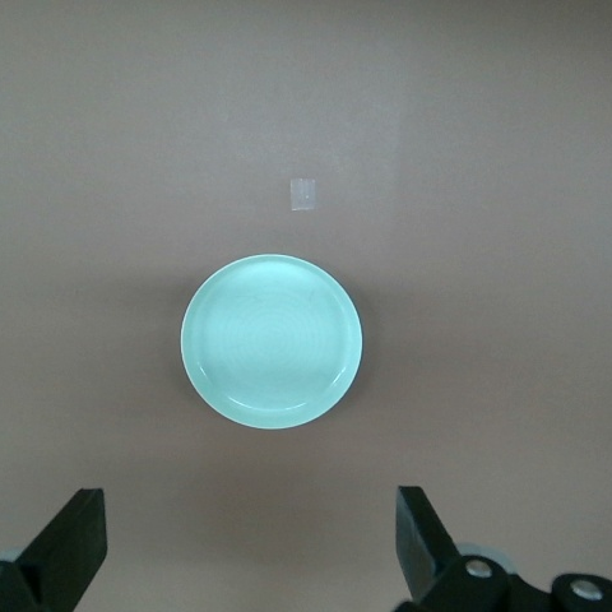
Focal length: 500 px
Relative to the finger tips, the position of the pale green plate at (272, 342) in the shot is higher.
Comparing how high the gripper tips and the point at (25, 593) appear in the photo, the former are higher.
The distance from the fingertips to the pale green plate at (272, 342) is 14.0 inches.
